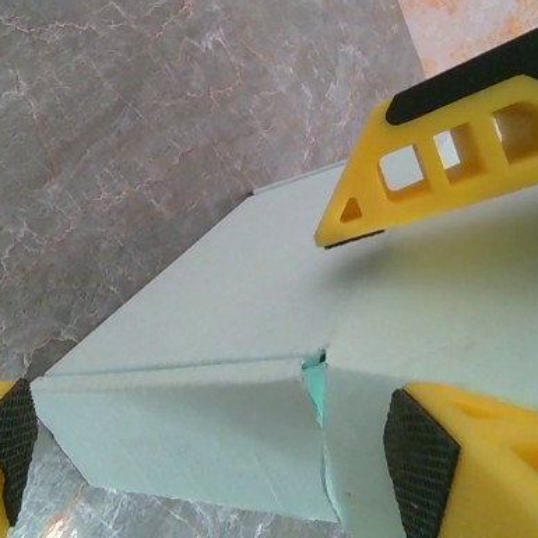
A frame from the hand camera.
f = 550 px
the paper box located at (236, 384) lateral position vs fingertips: 5mm right.
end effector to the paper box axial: 19mm.
